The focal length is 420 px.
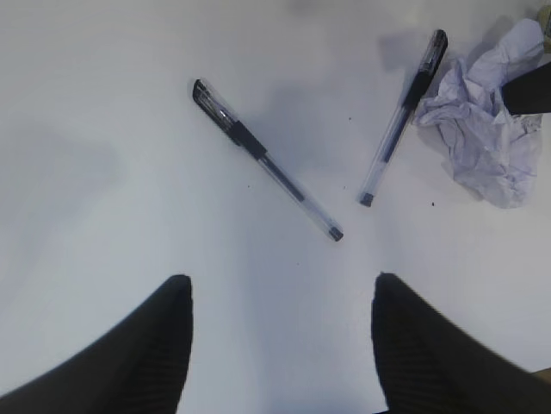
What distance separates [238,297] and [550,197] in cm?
26.9

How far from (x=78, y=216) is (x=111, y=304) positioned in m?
0.06

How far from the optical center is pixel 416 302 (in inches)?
3.94

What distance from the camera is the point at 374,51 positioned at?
328mm

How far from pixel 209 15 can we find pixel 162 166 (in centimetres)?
11.2

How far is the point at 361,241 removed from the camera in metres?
0.32

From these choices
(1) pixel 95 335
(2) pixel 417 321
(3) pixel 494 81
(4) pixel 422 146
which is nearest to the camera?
(2) pixel 417 321

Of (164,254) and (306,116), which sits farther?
(306,116)

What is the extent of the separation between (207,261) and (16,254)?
121 mm

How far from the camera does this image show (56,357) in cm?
27.6

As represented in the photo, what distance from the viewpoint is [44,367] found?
0.28 m

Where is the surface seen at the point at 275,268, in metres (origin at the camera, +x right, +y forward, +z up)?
(-0.001, 0.306, -0.055)

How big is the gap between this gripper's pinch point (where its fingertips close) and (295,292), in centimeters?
19.3

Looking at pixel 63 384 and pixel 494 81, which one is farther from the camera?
pixel 494 81

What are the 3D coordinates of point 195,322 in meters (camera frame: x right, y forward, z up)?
(-0.055, 0.294, -0.090)

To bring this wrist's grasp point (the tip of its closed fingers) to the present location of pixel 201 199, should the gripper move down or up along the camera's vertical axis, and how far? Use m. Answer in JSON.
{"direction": "up", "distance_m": 0.027}

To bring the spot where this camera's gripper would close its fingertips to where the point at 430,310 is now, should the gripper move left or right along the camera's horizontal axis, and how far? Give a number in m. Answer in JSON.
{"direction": "right", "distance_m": 0.033}

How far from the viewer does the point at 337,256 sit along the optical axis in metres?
0.32

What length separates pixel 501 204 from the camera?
12.49 inches

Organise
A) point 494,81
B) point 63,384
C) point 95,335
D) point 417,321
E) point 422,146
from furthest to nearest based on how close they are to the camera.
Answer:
1. point 422,146
2. point 494,81
3. point 95,335
4. point 417,321
5. point 63,384

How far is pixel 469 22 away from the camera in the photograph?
345mm

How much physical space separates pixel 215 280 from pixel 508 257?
0.23m

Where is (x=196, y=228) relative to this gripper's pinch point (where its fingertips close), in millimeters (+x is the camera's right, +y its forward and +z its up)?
(-58, 176, 6)

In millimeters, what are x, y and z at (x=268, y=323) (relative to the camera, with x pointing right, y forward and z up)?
(-6, 304, -93)

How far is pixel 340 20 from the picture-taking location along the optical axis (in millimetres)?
323

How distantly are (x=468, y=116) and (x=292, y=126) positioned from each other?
0.13m
